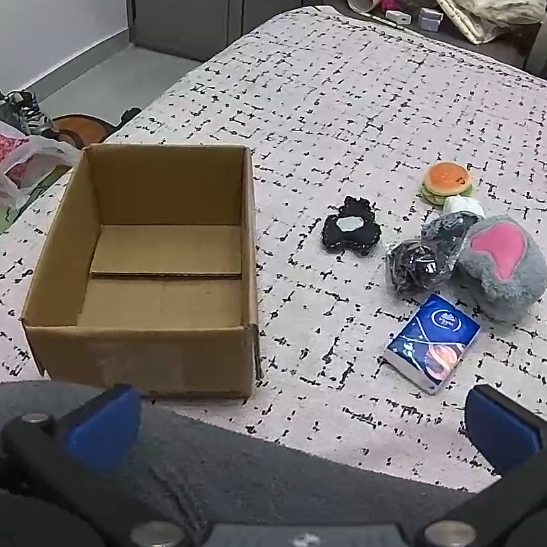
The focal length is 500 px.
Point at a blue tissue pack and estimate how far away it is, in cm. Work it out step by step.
Pixel: (434, 342)
Endpoints: (405, 325), (460, 361)
Size in the image = sqrt((460 - 405)^2 + (361 - 325)^2) = 66 px
True size ≈ 5.3 cm
Depth = focal length * true size / size in the image = 500 * 5.3 / 66 = 40.2 cm
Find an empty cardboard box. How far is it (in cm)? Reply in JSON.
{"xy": [149, 278], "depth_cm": 44.0}
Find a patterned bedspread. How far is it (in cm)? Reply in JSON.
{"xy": [444, 116], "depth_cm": 66.9}
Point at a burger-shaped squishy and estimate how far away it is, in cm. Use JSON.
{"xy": [447, 179], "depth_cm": 52.1}
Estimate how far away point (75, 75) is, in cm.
152.9
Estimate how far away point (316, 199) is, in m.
0.53
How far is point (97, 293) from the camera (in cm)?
42.3
